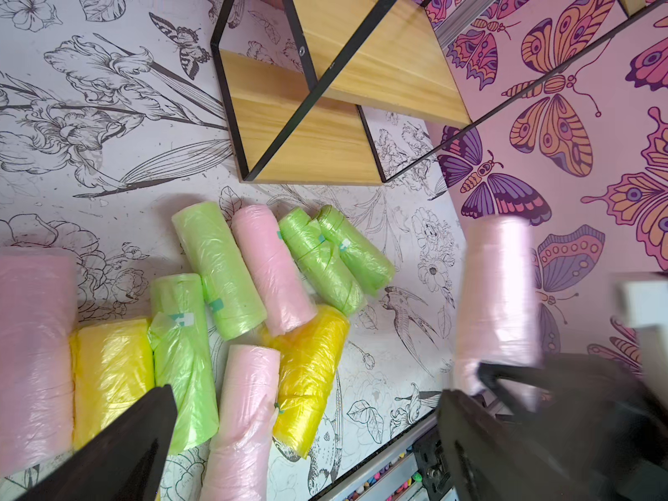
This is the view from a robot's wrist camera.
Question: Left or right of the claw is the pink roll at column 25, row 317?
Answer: The side of the gripper that the pink roll at column 25, row 317 is on is the left.

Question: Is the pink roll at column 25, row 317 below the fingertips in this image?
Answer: No.

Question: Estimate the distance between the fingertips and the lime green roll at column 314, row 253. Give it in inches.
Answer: The lime green roll at column 314, row 253 sits 10 in from the gripper's fingertips.

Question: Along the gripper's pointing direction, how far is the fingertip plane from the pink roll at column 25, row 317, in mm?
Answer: The approach depth from the fingertips to the pink roll at column 25, row 317 is about 90 mm.

